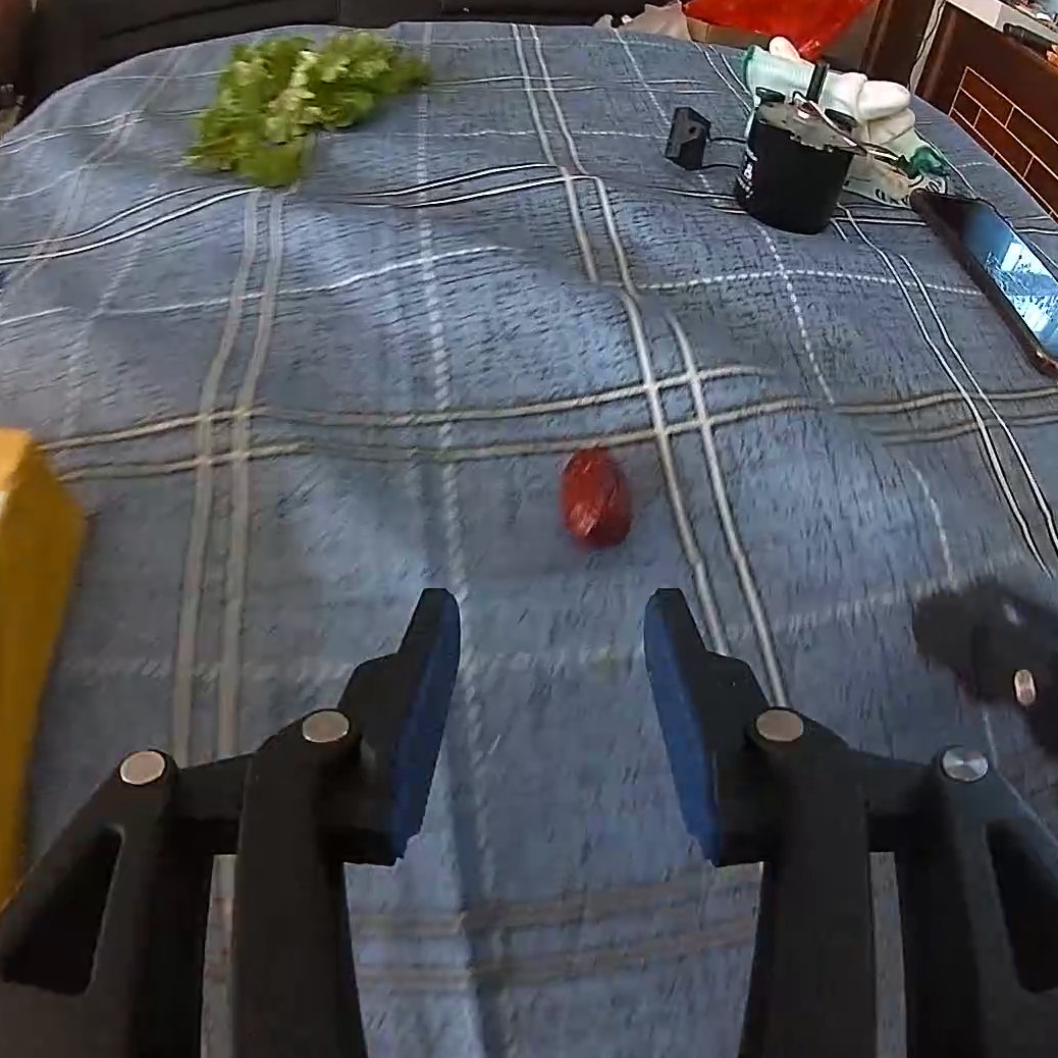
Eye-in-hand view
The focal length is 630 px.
Q: Copying the photo's arrangement of the phone and the white glove onto a shelf, which side would the phone occupy, left or right?
[a] left [b] right
A: b
Q: A list sorted from nearest to farthest from the camera puts the white glove before the wrinkled red date. Is that order correct or wrong?
[a] wrong [b] correct
A: a
Q: If a laser pointer's dot moved from the white glove to the phone on a screen displaying this picture, would it travel right or left?
[a] right [b] left
A: a
Q: From the camera's view, which of right or left makes the statement 'the wrinkled red date lies to the ___ of the black canister' true?
[a] left [b] right
A: a
Q: First claim: the white glove is nearer the camera than the wrinkled red date. Second claim: the wrinkled red date is nearer the camera than the white glove. Which is true, the second claim or the first claim?
[a] the first claim [b] the second claim
A: b
Q: Which way should I push the wrinkled red date to get it closer to the black canister: left or right, from the camera's view?
[a] right [b] left
A: a
